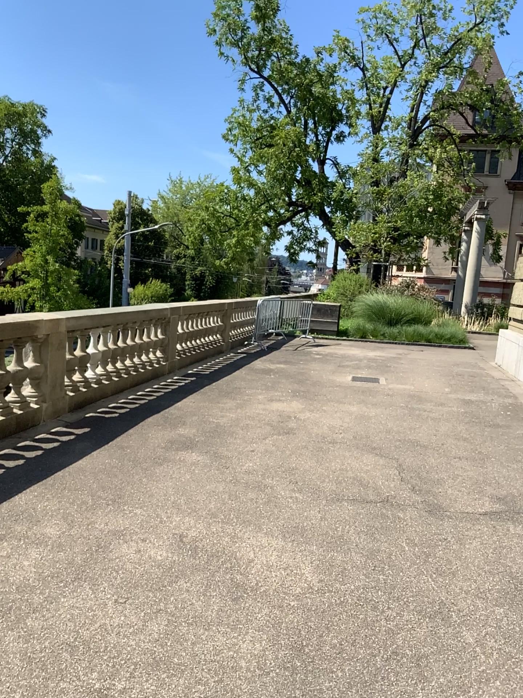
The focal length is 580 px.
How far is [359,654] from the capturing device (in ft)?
7.98

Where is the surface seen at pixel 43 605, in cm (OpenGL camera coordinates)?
(-102, -124, -275)

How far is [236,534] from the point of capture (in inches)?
140

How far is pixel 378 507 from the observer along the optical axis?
393 centimetres

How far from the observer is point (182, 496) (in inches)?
163

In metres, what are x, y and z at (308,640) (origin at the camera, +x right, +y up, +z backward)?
(0.20, -1.28, -2.49)

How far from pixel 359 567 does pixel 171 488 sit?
162 centimetres

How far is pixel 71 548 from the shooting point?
3.26m

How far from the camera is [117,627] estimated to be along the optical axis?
2.56m

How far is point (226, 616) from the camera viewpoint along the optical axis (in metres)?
2.67

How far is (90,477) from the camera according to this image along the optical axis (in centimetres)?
424

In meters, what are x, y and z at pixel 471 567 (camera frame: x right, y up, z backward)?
(1.15, -1.23, -3.17)

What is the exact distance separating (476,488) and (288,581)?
1.88 m

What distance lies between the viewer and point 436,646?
2533mm

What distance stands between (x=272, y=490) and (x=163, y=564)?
1.31 meters
